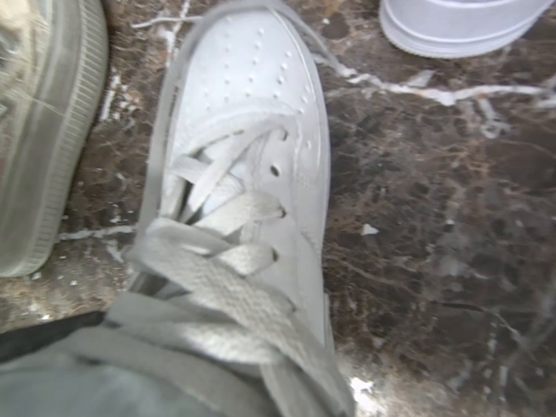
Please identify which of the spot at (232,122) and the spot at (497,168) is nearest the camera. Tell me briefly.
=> Should be the spot at (232,122).
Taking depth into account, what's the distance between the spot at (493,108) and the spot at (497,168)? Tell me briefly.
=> About 1.2 inches, straight-line.
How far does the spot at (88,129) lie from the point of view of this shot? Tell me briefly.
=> Looks like 7.6 inches.
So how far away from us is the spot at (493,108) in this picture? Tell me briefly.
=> 5.6 inches or so.
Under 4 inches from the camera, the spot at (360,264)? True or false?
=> False.
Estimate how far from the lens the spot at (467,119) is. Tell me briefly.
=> Close to 5.7 inches.
